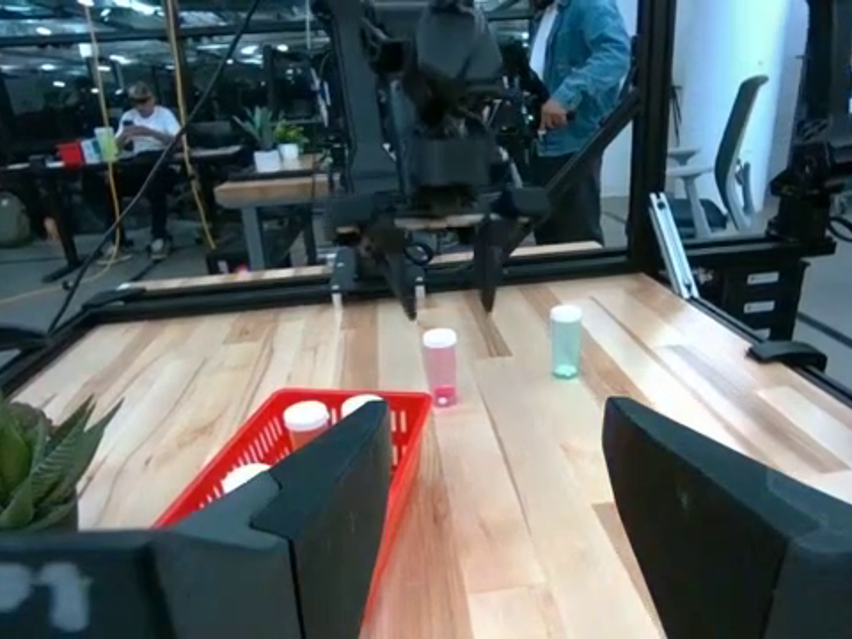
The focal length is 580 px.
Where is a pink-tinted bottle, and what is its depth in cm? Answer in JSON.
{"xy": [441, 370], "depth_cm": 47.5}
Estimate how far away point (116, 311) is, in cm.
74.6
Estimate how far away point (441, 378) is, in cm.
48.1
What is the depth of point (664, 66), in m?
0.73
